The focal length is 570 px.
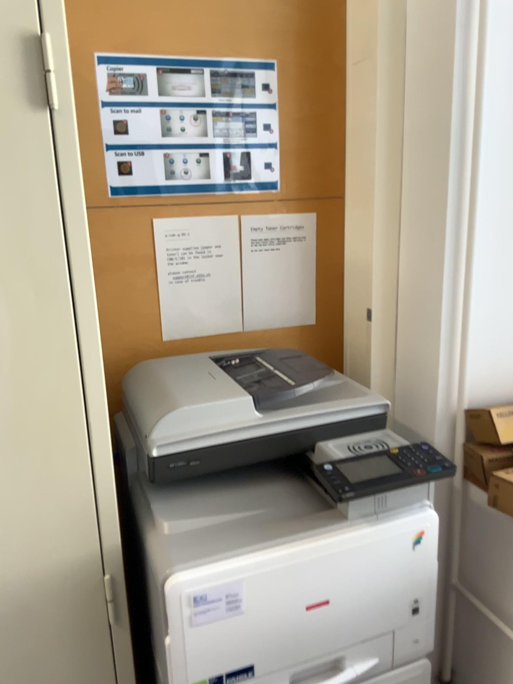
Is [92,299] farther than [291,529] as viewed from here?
No

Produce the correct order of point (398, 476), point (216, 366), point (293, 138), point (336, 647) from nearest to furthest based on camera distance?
1. point (398, 476)
2. point (336, 647)
3. point (216, 366)
4. point (293, 138)

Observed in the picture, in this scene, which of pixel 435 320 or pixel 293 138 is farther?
pixel 293 138

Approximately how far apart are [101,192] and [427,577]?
103 centimetres

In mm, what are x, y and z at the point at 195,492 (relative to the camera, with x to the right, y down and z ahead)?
(-114, 278, 1055)

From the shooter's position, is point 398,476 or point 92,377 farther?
point 398,476

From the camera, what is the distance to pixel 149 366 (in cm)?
118

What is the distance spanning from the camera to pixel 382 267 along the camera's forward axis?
129 centimetres

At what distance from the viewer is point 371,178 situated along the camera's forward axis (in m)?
1.30

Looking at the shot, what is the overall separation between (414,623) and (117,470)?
0.62m

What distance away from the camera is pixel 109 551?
921 mm

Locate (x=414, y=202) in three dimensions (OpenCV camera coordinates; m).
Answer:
(0.34, -0.30, 1.21)

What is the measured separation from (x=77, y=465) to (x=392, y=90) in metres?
0.98

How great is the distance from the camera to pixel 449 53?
108cm

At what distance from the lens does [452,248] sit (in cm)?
116

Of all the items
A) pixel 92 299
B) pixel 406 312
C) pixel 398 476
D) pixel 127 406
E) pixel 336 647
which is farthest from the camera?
pixel 406 312

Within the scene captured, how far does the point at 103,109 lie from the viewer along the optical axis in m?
1.23

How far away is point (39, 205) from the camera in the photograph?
767 mm

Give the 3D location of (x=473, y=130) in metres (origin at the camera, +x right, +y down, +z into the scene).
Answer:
(0.42, -0.41, 1.09)

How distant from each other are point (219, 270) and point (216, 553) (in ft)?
2.41

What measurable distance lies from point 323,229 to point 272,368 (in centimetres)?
46

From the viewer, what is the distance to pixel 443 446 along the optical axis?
1297 mm

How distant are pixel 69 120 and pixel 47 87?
5 centimetres
